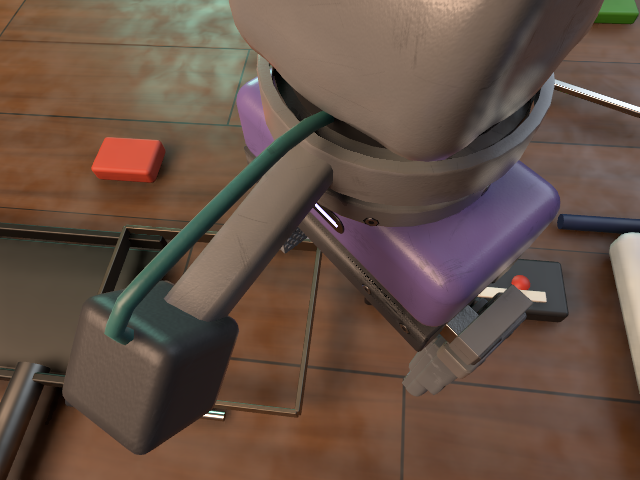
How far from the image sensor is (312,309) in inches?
15.20

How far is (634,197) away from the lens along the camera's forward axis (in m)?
0.474

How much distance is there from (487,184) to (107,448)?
399 millimetres

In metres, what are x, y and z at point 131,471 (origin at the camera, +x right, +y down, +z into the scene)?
(-0.154, 0.190, 0.370)

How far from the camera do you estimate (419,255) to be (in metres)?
0.114

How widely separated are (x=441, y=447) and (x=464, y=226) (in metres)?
0.310

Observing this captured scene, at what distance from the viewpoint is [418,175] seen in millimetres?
91

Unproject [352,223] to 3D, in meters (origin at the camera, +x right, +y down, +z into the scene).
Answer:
(0.009, -0.005, 0.126)

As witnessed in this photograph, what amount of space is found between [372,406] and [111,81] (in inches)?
20.72

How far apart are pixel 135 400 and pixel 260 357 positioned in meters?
0.340

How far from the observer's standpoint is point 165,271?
2.97 inches

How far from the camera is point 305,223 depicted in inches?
6.42

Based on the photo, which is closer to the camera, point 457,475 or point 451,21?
point 451,21

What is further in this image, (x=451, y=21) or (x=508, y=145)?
(x=508, y=145)

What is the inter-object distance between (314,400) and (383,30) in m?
0.365

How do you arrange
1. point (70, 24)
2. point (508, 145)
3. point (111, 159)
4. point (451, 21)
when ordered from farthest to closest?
point (70, 24), point (111, 159), point (508, 145), point (451, 21)

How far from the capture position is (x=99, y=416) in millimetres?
85

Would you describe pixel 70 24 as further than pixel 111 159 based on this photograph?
Yes

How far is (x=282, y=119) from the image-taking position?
9.8 centimetres

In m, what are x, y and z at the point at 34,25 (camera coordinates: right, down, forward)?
(-0.425, -0.319, 0.673)

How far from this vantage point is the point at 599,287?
0.428 meters

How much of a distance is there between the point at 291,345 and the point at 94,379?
0.339 meters

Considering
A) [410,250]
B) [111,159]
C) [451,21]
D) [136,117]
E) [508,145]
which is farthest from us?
[136,117]
